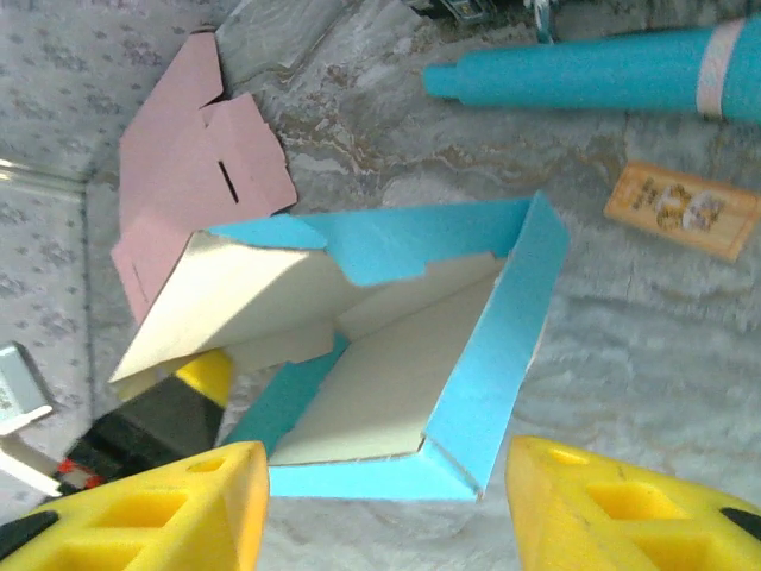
Operator: If the small orange card near <698, 213> rolls and bumps the pink cardboard blank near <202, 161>, does the pink cardboard blank get pushed right or left as the camera sees it?
Robot: Left
Operator: Suppose you list the objects from nearest to farthest relative to the camera. Is the pink cardboard blank listed earlier than the small orange card near <698, 213>?
Robot: No
Operator: From the camera's view, which of left or right makes the statement 'the pink cardboard blank lies to the ___ of the small orange card near <698, 213>' untrue?
Robot: Right
